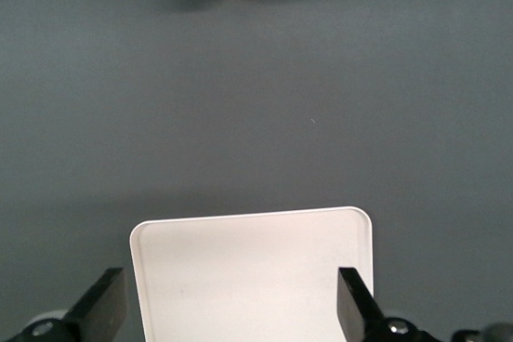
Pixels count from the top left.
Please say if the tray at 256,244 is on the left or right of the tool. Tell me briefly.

Right.

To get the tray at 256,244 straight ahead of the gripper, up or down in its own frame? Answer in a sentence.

Shift down.

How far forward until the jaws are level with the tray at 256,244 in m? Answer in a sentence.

It's 0.397 meters.

